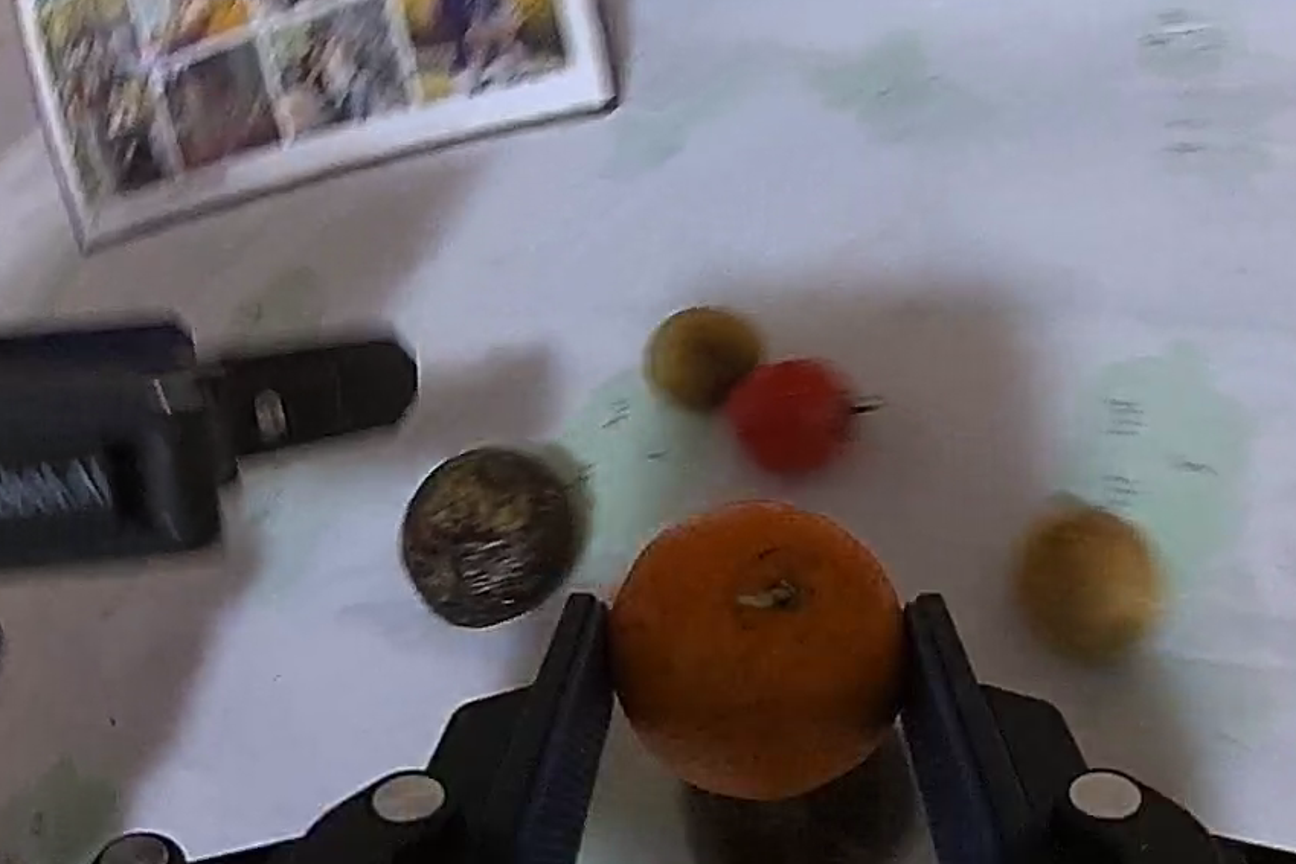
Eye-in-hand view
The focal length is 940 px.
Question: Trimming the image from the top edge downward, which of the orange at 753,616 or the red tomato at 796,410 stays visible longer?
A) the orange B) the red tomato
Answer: A) the orange

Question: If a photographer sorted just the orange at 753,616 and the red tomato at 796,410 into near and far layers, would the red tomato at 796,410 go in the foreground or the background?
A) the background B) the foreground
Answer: A) the background

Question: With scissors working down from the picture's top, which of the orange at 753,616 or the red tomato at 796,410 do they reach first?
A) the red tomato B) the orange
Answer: A) the red tomato

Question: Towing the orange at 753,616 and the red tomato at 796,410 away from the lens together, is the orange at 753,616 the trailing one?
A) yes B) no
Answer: A) yes

